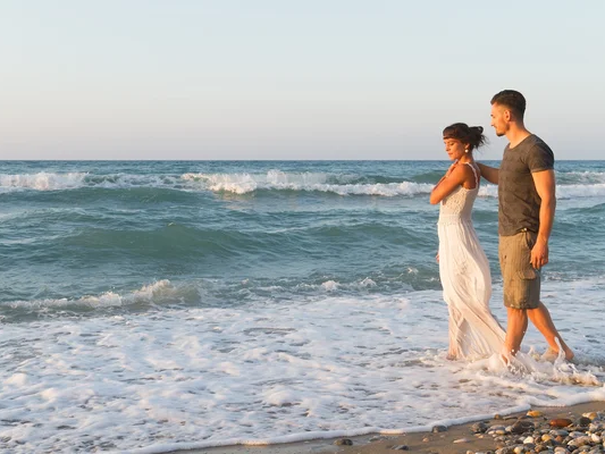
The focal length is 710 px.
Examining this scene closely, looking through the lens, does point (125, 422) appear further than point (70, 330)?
No

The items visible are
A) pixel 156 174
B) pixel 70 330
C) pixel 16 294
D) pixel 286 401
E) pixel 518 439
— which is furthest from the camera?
pixel 156 174

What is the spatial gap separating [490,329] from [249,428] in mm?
2139

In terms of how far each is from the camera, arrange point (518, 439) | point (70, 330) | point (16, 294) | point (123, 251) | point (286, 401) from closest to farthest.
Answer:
point (518, 439) → point (286, 401) → point (70, 330) → point (16, 294) → point (123, 251)

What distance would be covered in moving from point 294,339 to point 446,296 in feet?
5.63

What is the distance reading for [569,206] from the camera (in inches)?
918

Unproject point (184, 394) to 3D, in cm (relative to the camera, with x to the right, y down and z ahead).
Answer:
(-83, 118, 496)

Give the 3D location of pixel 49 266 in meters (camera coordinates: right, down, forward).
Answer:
(-3.80, 0.59, 10.62)

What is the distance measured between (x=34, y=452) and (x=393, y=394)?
2.34 m

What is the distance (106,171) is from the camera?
41.1 m

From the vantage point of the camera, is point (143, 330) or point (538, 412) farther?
point (143, 330)

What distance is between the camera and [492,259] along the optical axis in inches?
475

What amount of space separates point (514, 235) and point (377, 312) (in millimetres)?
3189

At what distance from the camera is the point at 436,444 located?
3.92 m

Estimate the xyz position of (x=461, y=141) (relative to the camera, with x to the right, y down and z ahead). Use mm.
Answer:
(1168, -630, 5179)

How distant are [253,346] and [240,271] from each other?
14.5 ft

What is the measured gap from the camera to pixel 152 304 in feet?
27.4

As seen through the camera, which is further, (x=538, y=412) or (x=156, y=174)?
(x=156, y=174)

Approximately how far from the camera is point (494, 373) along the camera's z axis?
521cm

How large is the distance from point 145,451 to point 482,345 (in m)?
2.80

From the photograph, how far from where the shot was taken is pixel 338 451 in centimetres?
387

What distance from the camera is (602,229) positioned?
52.5 ft

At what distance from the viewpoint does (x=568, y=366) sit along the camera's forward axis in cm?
529
